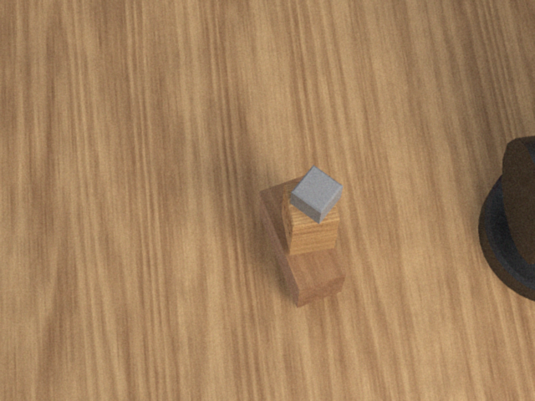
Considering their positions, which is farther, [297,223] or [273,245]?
[273,245]

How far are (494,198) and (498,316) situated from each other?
0.340 ft

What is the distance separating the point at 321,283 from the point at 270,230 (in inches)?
2.91

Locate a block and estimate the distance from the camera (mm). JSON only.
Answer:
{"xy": [316, 194], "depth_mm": 725}

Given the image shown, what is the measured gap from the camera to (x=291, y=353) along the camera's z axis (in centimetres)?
84.8

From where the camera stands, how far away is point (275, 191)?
0.834 m

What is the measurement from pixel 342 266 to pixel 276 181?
0.417 ft

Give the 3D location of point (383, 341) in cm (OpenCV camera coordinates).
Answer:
(10.1, 12.2, 85.2)

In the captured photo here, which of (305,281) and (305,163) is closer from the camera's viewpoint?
(305,281)

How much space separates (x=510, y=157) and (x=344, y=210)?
16.7cm

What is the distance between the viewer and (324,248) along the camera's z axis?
0.814 metres

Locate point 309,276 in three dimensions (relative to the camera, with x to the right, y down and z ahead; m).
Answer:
(0.035, 0.063, 0.809)

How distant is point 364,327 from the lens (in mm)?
856

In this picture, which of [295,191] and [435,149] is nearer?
[295,191]

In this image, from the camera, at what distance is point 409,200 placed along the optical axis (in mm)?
896

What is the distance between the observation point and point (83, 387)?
837 millimetres

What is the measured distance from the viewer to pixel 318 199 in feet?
2.375

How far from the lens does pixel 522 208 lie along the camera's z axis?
78.0 centimetres
